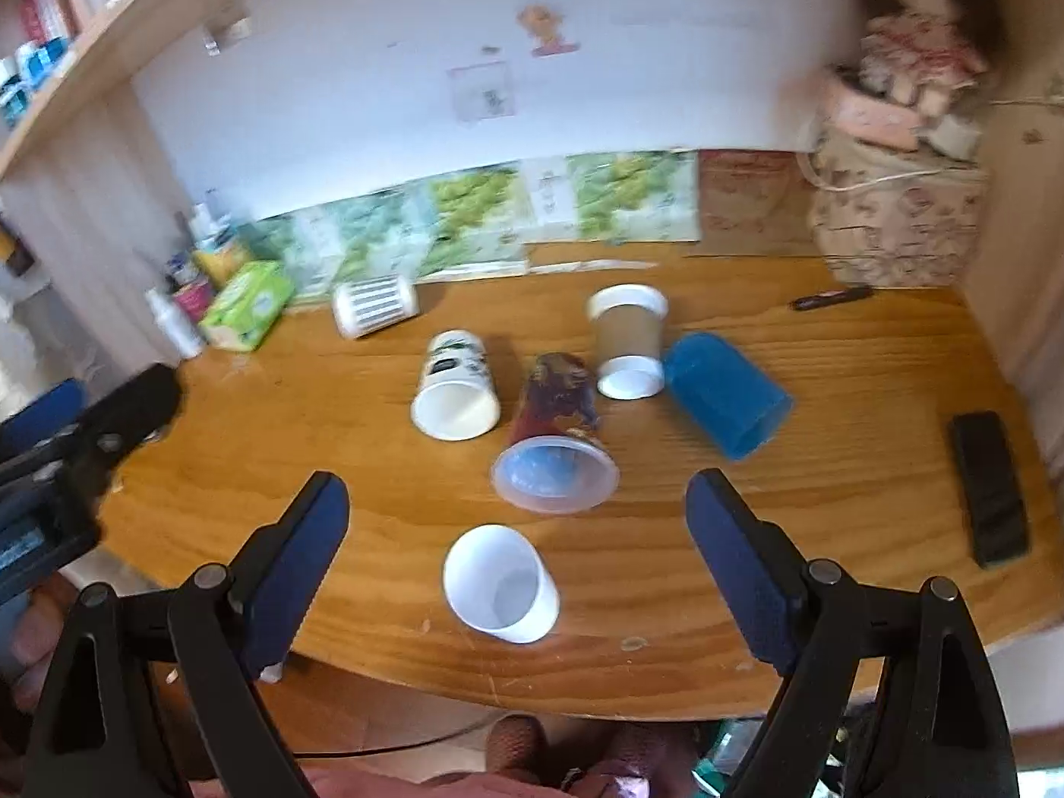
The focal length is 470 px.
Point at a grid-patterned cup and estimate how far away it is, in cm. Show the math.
Pixel: (374, 305)
Opposite edges: (334, 315), (416, 294)
Apparent size = sqrt((416 - 334)**2 + (315 - 294)**2) = 85 px
Physical size ~ 10.1 cm
Depth = focal length * physical size / apparent size = 470 * 10.1 / 85 = 55.8 cm
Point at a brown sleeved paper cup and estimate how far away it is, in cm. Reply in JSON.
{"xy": [628, 339], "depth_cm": 39.7}
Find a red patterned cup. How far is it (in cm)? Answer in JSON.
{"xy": [556, 434], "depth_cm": 31.9}
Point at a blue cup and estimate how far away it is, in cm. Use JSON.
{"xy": [725, 392], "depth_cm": 34.5}
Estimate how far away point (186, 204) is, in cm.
64.2
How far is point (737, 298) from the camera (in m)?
0.475
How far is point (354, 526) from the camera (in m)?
0.393
